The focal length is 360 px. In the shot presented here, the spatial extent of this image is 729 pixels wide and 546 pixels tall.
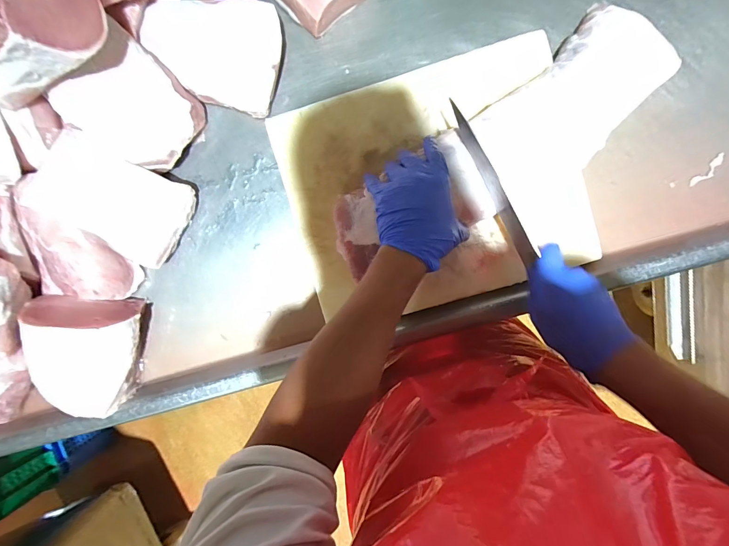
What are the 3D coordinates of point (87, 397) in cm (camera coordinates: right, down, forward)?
(-38.3, 17.2, 50.3)

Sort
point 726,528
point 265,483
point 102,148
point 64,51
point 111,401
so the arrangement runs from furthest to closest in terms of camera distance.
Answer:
point 111,401 → point 102,148 → point 64,51 → point 265,483 → point 726,528

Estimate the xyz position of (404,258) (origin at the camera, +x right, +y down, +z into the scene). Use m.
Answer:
(0.040, -0.014, 0.369)

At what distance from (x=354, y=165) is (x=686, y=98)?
0.451m

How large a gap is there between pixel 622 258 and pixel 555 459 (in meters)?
0.394

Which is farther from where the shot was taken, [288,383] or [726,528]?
[288,383]

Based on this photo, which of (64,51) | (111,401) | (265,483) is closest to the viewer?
(265,483)

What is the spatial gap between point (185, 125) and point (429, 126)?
0.323 m

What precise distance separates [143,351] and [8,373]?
0.156 m

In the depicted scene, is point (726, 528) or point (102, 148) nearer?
point (726, 528)

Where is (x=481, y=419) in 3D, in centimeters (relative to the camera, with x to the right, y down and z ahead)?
(9.5, 11.9, 29.6)

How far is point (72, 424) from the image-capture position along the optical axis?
0.523 m

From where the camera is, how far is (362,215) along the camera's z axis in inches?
17.14

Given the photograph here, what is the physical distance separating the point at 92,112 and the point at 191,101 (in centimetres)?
11.5

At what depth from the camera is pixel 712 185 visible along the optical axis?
1.591 feet

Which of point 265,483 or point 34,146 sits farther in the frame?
point 34,146

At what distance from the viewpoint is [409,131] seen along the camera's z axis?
0.486 metres

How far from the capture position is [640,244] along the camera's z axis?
0.482 m

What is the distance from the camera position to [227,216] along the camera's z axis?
0.524m

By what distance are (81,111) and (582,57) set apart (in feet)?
2.009

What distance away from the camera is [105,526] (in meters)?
1.038

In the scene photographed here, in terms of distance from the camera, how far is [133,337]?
49.3 centimetres

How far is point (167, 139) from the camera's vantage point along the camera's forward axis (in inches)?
18.82
